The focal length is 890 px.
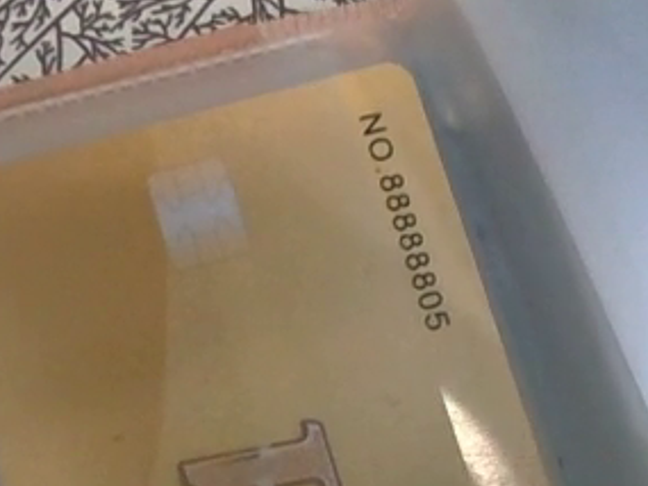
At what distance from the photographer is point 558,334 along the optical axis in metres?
0.104

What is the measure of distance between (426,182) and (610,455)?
0.037 meters

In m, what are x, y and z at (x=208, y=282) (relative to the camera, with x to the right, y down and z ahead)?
(-0.012, 0.004, 0.093)

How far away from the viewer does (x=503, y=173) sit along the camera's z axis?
0.108 metres

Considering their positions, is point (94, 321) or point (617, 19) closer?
point (94, 321)

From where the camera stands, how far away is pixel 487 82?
11.0 cm

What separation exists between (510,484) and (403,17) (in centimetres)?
5.8

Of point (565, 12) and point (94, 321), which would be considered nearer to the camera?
point (94, 321)

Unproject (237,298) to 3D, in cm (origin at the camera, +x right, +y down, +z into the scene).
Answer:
(-0.9, 0.6, 9.4)

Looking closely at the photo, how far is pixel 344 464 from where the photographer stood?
0.097m

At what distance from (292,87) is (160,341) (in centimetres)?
3.2

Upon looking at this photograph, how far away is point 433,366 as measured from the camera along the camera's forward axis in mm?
99

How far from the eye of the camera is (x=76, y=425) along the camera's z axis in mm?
89

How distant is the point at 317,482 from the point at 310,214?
2.9 cm

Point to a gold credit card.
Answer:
(226, 457)

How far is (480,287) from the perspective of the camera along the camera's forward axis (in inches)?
3.97

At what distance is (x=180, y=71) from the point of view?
99 mm
